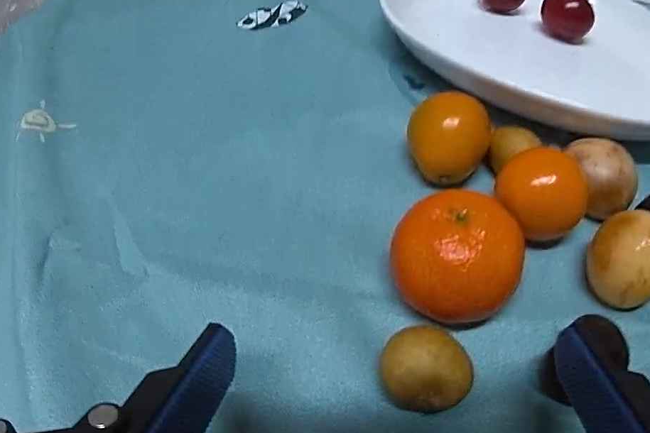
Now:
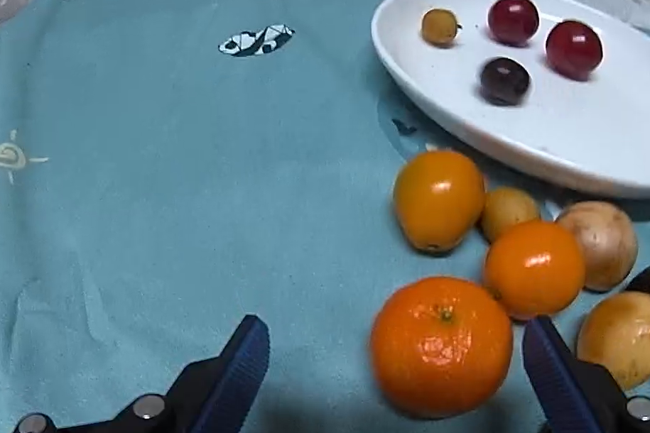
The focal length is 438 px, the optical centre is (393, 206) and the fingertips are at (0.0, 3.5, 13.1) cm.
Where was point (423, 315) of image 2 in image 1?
[440, 218]
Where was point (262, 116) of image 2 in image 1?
[281, 77]
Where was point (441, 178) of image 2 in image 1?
[450, 115]
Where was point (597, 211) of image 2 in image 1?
[597, 143]
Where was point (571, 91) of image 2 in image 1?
[568, 52]
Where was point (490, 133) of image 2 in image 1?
[494, 79]
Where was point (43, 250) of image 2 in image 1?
[74, 199]
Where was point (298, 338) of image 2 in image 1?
[321, 257]
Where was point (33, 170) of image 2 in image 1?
[61, 134]
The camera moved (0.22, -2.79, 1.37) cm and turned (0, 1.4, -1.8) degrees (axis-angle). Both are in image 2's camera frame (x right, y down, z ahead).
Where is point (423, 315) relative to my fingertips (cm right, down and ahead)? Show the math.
Same point in image 1: (440, 218)
Lens distortion: small
Without the rotation = (440, 218) rotated by (0, -1.4, 1.8) degrees = (429, 219)
Parallax in y = 219 − 315 = -96 px
Pixels from centre = 219 − 206 = 13 px
Depth = (focal length × move down − pixels from centre × move ahead) ÷ parallax = (438 × (-2.79) − 13 × 1.37) ÷ (-96) = (-1222.02 − 17.81) ÷ (-96) = -1239.83 ÷ (-96) = 12.9 cm
Right of the camera = (x − centre x) × depth ÷ focal length = (423 − 393) × 12.9 ÷ 438 = 0.9 cm
Down from the camera = (y − centre y) × depth ÷ focal length = (315 − 206) × 12.9 ÷ 438 = 3.2 cm
Offset = (right, down, depth) − fingertips = (0.9, 3.2, 12.9) − (0.0, 3.5, 13.1) = (0.9, -0.3, -0.2) cm
Would the fingertips close on that exact spot? yes
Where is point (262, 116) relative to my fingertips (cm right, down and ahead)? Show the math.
Same point in image 1: (281, 77)
Lens distortion: too large to triangulate
Depth by eye ≈ 22.7 cm
Right of the camera ≈ -7.1 cm
Down from the camera ≈ -4.9 cm
Offset = (right, down, depth) − fingertips = (-7.1, -4.9, 22.7) − (0.0, 3.5, 13.1) = (-7.1, -8.4, 9.6) cm
Would the fingertips close on that exact spot? no
